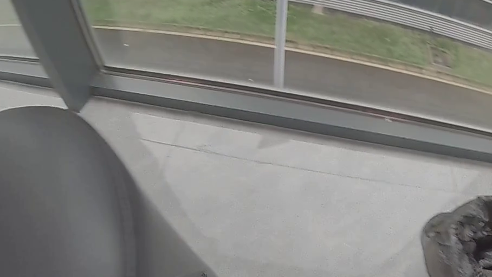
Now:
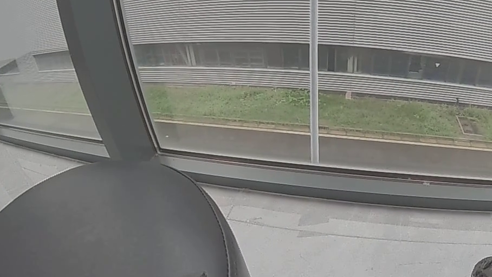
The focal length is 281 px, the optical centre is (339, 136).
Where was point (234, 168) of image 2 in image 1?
[186, 89]
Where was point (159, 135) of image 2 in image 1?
[103, 53]
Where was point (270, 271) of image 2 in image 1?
[218, 201]
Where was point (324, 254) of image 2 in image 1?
[275, 186]
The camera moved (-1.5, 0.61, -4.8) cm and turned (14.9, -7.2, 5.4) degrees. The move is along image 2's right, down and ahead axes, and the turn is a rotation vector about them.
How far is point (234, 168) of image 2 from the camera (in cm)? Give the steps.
Match in image 1: (186, 89)
Lens distortion: too large to triangulate
Depth ≈ 86.1 cm
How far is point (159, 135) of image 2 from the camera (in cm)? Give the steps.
Match in image 1: (103, 53)
Lens distortion: too large to triangulate
Depth ≈ 87.3 cm
